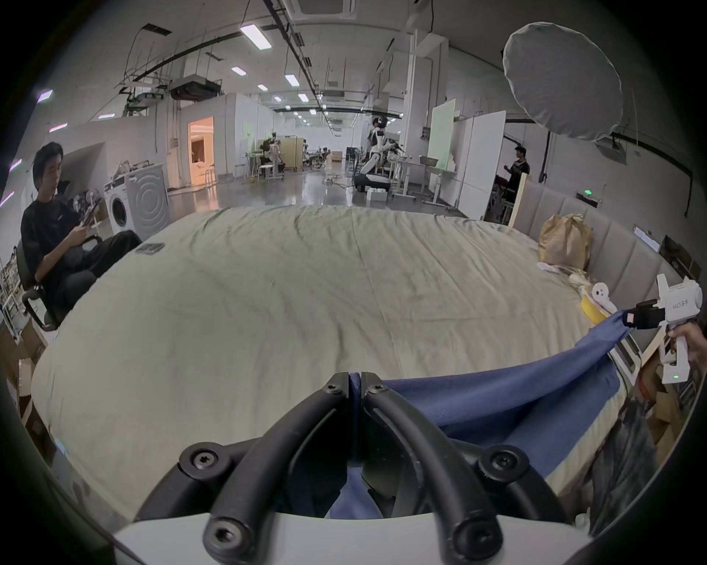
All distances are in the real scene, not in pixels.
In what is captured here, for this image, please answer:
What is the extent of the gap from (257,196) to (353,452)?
13.712ft

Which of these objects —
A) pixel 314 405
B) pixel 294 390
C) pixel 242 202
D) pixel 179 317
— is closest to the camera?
pixel 314 405

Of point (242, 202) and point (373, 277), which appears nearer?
point (373, 277)

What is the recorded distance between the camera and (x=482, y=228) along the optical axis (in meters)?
0.956

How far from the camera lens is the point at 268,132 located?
219.38 inches

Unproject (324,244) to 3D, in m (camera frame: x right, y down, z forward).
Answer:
(-0.082, -0.111, 0.589)

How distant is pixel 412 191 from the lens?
4.458 m

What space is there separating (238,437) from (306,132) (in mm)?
7636

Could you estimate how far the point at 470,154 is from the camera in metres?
2.668

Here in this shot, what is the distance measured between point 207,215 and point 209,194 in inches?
174.36

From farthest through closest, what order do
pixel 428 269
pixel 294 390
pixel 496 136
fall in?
pixel 496 136 > pixel 428 269 > pixel 294 390

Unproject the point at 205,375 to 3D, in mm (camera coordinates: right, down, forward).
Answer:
(-205, 127, 225)

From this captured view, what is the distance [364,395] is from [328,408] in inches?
0.67

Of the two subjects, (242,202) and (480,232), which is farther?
(242,202)

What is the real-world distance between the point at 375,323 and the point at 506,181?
429.9 centimetres

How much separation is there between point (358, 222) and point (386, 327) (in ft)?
1.774

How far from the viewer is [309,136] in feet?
18.703

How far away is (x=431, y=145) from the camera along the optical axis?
3.636 metres

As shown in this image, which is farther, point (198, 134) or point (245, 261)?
point (198, 134)

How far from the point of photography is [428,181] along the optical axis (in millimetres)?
4904

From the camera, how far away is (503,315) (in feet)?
1.272

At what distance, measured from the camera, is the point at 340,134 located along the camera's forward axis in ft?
18.793

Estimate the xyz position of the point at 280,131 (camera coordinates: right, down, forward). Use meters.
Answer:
(-2.414, -5.045, 5.502)
